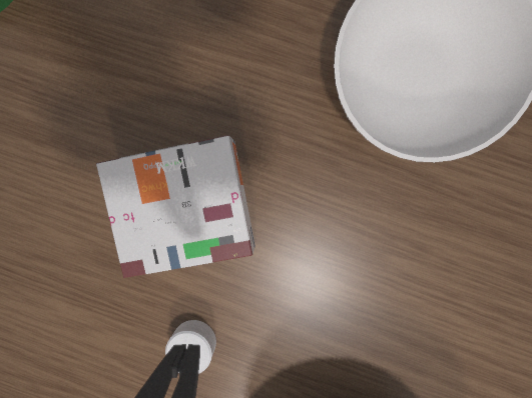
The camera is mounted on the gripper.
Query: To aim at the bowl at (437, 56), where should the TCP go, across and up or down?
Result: Right: 0.167 m, up: 0.167 m.
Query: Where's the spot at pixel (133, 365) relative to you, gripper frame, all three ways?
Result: Left: 0.081 m, down: 0.095 m, forward: 0.133 m.
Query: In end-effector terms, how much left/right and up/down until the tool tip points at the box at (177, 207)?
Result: Left: 0.027 m, up: 0.054 m.
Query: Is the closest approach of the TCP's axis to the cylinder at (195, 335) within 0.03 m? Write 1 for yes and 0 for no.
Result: 0
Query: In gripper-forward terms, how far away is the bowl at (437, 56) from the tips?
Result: About 0.118 m.
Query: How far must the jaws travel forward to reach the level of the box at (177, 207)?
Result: About 0.095 m.
